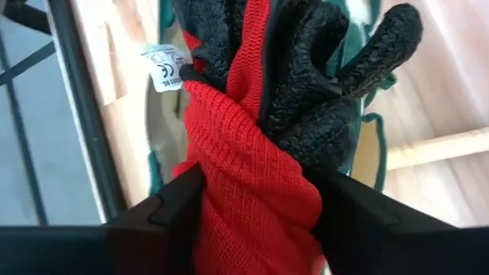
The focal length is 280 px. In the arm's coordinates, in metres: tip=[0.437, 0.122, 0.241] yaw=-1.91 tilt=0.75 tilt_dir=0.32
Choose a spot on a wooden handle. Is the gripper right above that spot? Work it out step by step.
Wooden handle: pixel (478, 140)
Spot straight below the gripper: (260, 173)
Error right in the picture ≈ 0.105 m
Error up in the picture ≈ 0.029 m
Picture right, in the arm's axes = (cos(yaw), sin(yaw)) = (cos(-1.91), sin(-1.91)) = (-0.333, -0.943)
Picture up, in the arm's axes = (-sin(yaw), cos(yaw)) = (0.943, -0.333)
Move = error right × picture right + error up × picture up = 0.105 × (-0.333, -0.943) + 0.029 × (0.943, -0.333) = (-0.008, -0.109) m
New position = tip + move = (0.437, 0.122) + (-0.008, -0.109) = (0.429, 0.013) m
Length of the move = √((-0.008)² + (-0.109)²) = 0.109 m
Lined up (within 0.02 m)? 0.109 ≥ 0.02, so no
